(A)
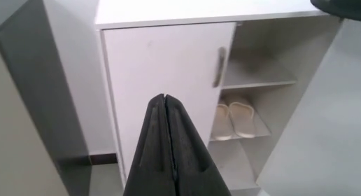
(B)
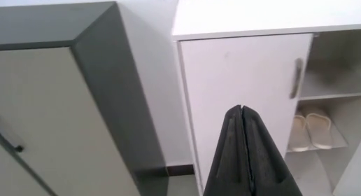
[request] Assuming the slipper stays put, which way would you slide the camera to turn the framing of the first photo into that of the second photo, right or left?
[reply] left
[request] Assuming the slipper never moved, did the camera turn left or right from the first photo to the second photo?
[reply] left
